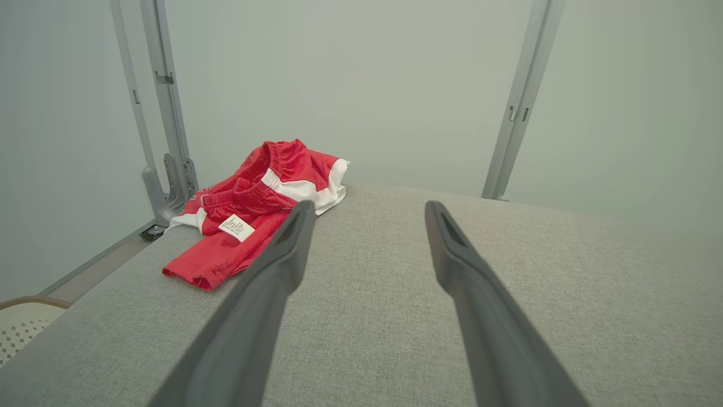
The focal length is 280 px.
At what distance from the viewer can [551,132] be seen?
74.2 cm

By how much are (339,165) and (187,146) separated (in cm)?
76.1

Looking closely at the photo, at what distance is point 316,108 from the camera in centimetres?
81.3

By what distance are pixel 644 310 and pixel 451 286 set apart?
0.350 metres

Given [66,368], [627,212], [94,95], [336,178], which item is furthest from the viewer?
[627,212]

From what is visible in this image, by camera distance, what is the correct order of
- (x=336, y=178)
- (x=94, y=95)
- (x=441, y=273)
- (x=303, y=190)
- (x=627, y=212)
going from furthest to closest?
1. (x=627, y=212)
2. (x=94, y=95)
3. (x=336, y=178)
4. (x=303, y=190)
5. (x=441, y=273)

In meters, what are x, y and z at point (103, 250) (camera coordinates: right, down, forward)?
(-0.699, 0.156, 0.707)

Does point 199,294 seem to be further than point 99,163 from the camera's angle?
No

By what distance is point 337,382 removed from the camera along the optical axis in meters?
0.210

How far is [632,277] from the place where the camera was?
32.4 cm

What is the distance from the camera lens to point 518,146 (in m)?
0.771

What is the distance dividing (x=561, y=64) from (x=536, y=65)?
0.060 meters

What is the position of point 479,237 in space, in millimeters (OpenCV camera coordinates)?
(161, 61, 381)

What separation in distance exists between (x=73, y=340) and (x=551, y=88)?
3.169 ft

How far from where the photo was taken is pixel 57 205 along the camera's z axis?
1.909 feet

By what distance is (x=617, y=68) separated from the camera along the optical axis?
65.1cm

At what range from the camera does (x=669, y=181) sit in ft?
2.398

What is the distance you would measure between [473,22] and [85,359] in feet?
2.858

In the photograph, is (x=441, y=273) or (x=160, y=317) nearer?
(x=441, y=273)

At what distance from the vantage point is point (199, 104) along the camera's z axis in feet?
2.856

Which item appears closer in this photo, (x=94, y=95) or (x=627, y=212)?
(x=94, y=95)

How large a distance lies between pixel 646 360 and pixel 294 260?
0.335 meters

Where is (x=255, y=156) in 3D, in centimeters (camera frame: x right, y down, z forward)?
(-16.5, -5.6, 41.8)
